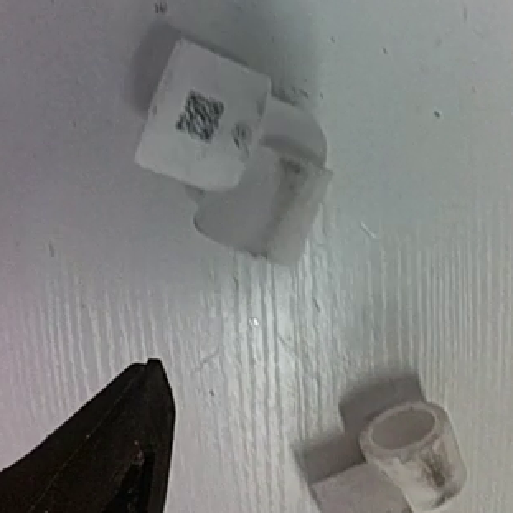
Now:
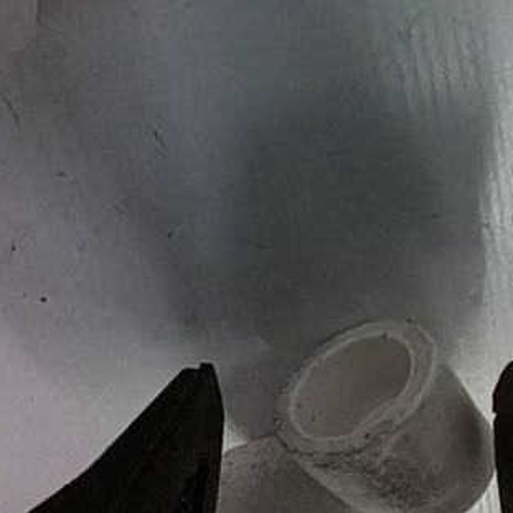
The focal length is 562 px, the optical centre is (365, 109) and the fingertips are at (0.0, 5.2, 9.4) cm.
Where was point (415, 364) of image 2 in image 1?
[436, 416]
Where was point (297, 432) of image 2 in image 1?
[376, 447]
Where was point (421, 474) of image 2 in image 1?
[445, 465]
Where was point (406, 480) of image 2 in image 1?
[439, 468]
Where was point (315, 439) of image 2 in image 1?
[387, 450]
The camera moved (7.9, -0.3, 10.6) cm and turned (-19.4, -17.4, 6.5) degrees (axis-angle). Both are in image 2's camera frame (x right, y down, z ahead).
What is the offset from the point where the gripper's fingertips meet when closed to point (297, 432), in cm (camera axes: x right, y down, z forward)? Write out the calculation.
Same point in image 1: (376, 447)
Lens distortion: noticeable, but triangulation still works here
With the camera's turn undone = (376, 447) rotated by (19.4, 17.4, -6.5) degrees = (567, 223)
Shift in x = 567 - 297 = 270 px
Pixels from centre = 567 - 365 = 202 px
Depth = (focal length × move right - pixels from centre × move ahead) / shift = (562 × 7.9 - 202 × 10.6) / 270 = (4439.8 - 2141.2) / 270 = 2298.6 / 270 = 8.5 cm
Right of the camera ≈ -1.2 cm
Down from the camera ≈ 5.6 cm
Offset = (right, down, depth) - fingertips = (-1.2, 5.6, 8.5) - (0.0, 5.2, 9.4) = (-1.2, 0.4, -0.9) cm
Is that point where the fingertips would close? yes
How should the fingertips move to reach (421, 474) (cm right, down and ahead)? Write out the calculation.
Same point in image 1: (445, 465)
Lens distortion: too large to triangulate
Estimated depth ≈ 8.0 cm
Right of the camera ≈ 0.9 cm
Down from the camera ≈ 6.1 cm
Offset = (right, down, depth) - fingertips = (0.9, 6.1, 8.0) - (0.0, 5.2, 9.4) = (0.9, 0.9, -1.4) cm
Is that point where the fingertips would close? yes
